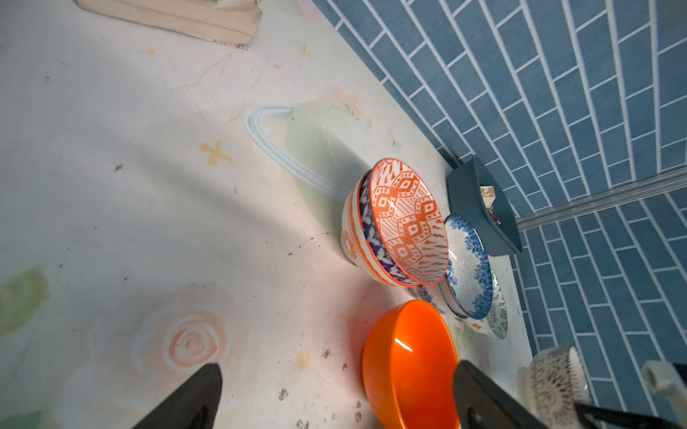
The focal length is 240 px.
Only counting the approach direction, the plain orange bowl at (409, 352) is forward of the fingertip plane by 0.11 m.
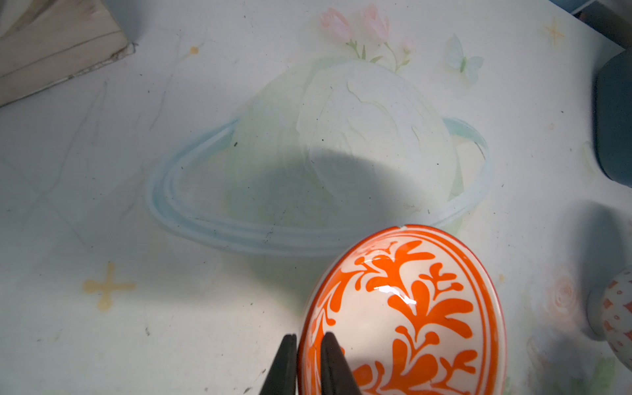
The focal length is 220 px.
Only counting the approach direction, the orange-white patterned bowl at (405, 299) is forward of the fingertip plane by 0.04 m.
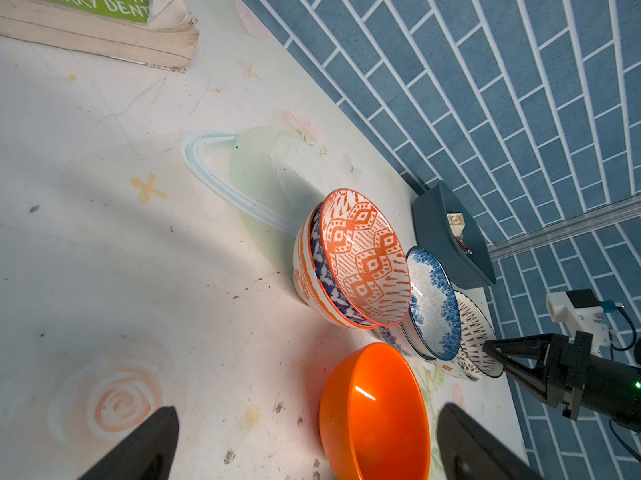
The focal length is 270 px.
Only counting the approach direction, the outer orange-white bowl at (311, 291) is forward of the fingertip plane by 0.12 m.
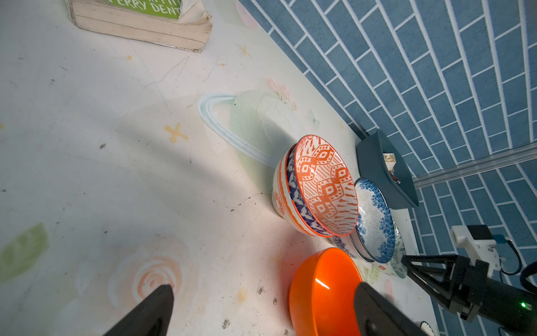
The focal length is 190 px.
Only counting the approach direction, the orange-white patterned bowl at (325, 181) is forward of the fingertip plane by 0.18 m.
